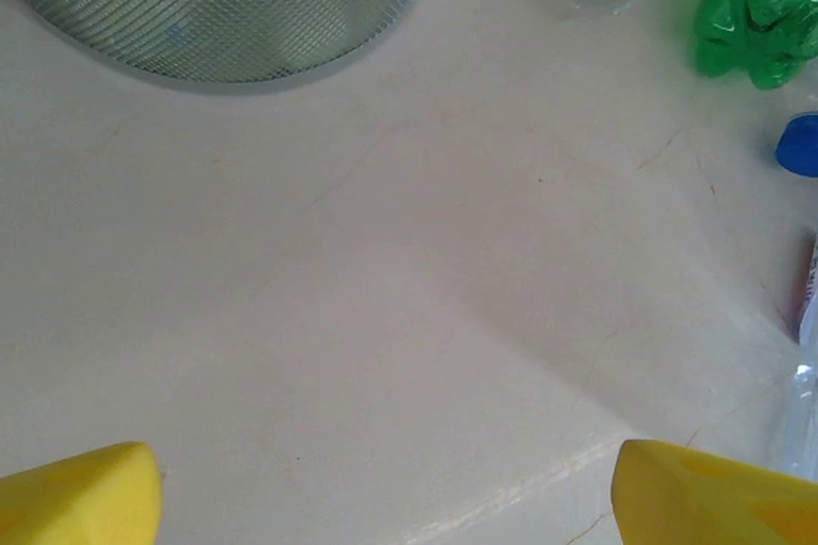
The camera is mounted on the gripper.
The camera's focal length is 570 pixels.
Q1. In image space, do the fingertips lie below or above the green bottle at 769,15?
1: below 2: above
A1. 1: below

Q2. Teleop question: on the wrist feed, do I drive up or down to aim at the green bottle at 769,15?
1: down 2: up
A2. 2: up

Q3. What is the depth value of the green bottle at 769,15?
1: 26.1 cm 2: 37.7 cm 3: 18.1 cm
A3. 1: 26.1 cm

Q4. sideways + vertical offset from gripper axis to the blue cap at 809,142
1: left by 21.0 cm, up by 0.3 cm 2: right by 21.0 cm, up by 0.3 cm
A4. 2: right by 21.0 cm, up by 0.3 cm

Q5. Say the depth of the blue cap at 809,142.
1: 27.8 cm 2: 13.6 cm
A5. 1: 27.8 cm

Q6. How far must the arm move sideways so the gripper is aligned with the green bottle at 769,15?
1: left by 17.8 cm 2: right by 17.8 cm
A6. 2: right by 17.8 cm

